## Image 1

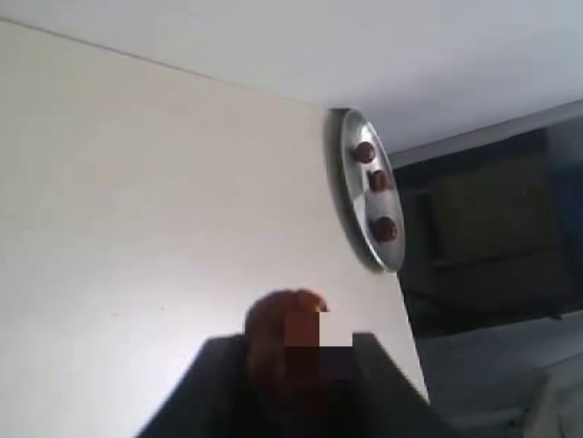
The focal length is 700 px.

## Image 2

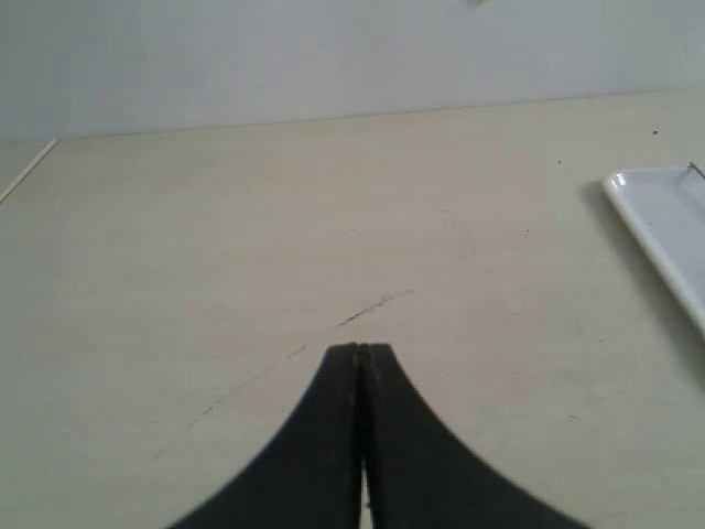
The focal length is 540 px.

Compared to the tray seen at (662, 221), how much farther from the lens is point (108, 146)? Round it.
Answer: about 22 cm
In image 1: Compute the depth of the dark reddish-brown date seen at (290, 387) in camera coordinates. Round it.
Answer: about 10 cm
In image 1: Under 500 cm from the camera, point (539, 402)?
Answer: yes
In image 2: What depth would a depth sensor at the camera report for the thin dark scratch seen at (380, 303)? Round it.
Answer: about 39 cm
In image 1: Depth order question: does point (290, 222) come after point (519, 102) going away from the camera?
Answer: no
